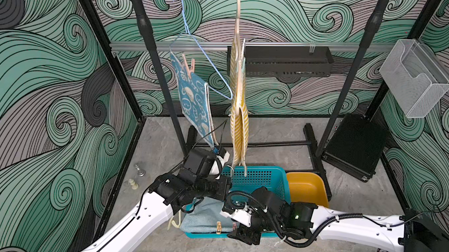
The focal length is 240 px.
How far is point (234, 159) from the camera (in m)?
0.76
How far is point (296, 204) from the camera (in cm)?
59.9
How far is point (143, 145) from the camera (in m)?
1.13
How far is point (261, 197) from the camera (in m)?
0.59
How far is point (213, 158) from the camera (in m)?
0.59
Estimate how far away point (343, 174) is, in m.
1.02
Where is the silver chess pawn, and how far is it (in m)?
(141, 173), 1.004 m
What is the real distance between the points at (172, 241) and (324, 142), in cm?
67.8
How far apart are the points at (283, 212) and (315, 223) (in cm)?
8.8
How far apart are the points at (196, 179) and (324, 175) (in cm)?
60.8
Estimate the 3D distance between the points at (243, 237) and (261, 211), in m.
0.12
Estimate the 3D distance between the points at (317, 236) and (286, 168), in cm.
50.4
